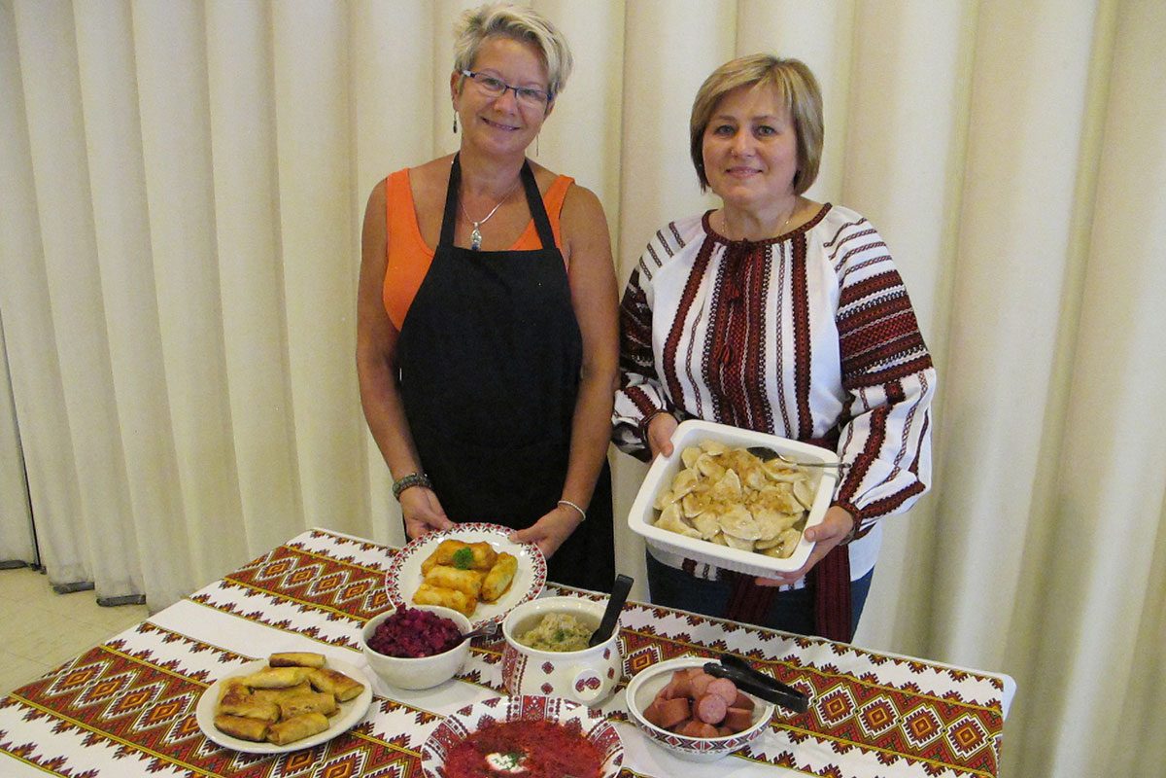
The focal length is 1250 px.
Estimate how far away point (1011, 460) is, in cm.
248.6
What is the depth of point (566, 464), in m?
2.517
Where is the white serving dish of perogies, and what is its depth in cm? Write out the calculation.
Position in the image: (709, 548)
Edges: (632, 507), (833, 490)
Apparent span = sqrt((833 - 632)**2 + (507 - 490)**2) = 202 px
Real span ~ 31.2 cm
Distance = focal length * real span / apparent span = 1250 * 31.2 / 202 = 193.1 cm
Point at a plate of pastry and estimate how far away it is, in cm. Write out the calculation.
Position in the image: (284, 703)
Edges: (194, 718), (369, 688)
Apparent span = sqrt((369 - 194)**2 + (718 - 688)**2) = 178 px
Real span ~ 24.9 cm
Distance = focal length * real span / apparent span = 1250 * 24.9 / 178 = 174.9 cm
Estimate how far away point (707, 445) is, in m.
2.035
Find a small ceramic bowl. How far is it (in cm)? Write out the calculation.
Position in the image: (681, 742)
Edges: (628, 688), (748, 743)
Apparent span = sqrt((748 - 628)**2 + (743 - 688)**2) = 132 px
Real span ~ 17.9 cm
Distance = focal length * real span / apparent span = 1250 * 17.9 / 132 = 169.5 cm
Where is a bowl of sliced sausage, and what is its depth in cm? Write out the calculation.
Position in the image: (695, 711)
Edges: (628, 689), (764, 730)
Apparent span = sqrt((764 - 628)**2 + (730 - 689)**2) = 142 px
Real span ~ 19.3 cm
Distance = focal length * real span / apparent span = 1250 * 19.3 / 142 = 169.9 cm
